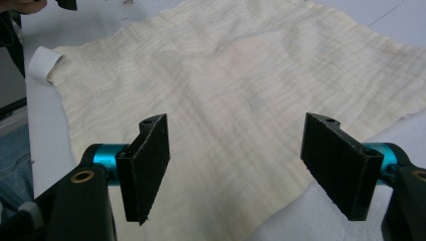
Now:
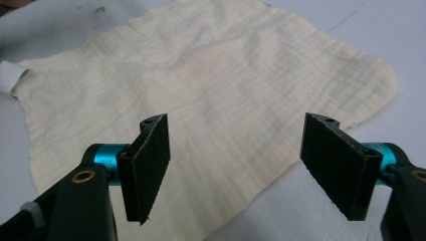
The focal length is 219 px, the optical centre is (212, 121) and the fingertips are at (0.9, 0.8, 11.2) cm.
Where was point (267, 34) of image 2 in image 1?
[307, 27]
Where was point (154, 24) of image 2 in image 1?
[186, 16]
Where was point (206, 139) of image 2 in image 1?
[253, 125]
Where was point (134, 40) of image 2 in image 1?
[167, 30]
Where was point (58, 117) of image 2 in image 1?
[96, 102]
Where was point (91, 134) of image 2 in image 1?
[132, 118]
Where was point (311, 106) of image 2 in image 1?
[360, 97]
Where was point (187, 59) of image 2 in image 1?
[226, 49]
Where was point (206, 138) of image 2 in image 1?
[253, 124]
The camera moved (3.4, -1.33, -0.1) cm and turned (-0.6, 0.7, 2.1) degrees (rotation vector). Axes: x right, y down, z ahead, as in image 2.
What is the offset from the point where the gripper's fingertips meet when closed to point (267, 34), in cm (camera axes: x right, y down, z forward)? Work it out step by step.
Same point in image 1: (307, 27)
Lens distortion: small
Without the rotation = (307, 27) rotated by (0.6, -0.7, -2.1) degrees = (301, 21)
Shift in x = 301 − 267 = 34 px
Pixels from centre = 301 − 212 = 89 px
Depth = (focal length × move right − pixels from centre × move ahead) ÷ shift = (219 × 3.4 − 89 × (-0.1)) ÷ 34 = (744.6 − (-8.9)) ÷ 34 = 753.5 ÷ 34 = 22.2 cm
Right of the camera = (x − centre x) × depth ÷ focal length = (267 − 212) × 22.2 ÷ 219 = 5.6 cm
Down from the camera = (y − centre y) × depth ÷ focal length = (34 − 121) × 22.2 ÷ 219 = -8.8 cm
From the fingertips = (right, down, depth) − fingertips = (5.6, -8.8, 22.2) − (0.9, 0.8, 11.2) = (4.7, -9.6, 11.0) cm
Would closing now pinch that exact spot? no
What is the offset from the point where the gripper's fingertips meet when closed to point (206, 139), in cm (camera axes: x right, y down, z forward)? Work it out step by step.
Same point in image 1: (253, 125)
Lens distortion: small
Without the rotation = (253, 125) rotated by (0.6, -0.7, -2.1) degrees = (250, 121)
Shift in x = 250 − 206 = 44 px
Pixels from centre = 250 − 212 = 38 px
Depth = (focal length × move right − pixels from centre × move ahead) ÷ shift = (219 × 3.4 − 38 × (-0.1)) ÷ 44 = (744.6 − (-3.8)) ÷ 44 = 748.4 ÷ 44 = 17.0 cm
Right of the camera = (x − centre x) × depth ÷ focal length = (206 − 212) × 17.0 ÷ 219 = -0.5 cm
Down from the camera = (y − centre y) × depth ÷ focal length = (139 − 121) × 17.0 ÷ 219 = 1.4 cm
From the fingertips = (right, down, depth) − fingertips = (-0.5, 1.4, 17.0) − (0.9, 0.8, 11.2) = (-1.4, 0.6, 5.8) cm
Would closing now pinch that exact spot? no
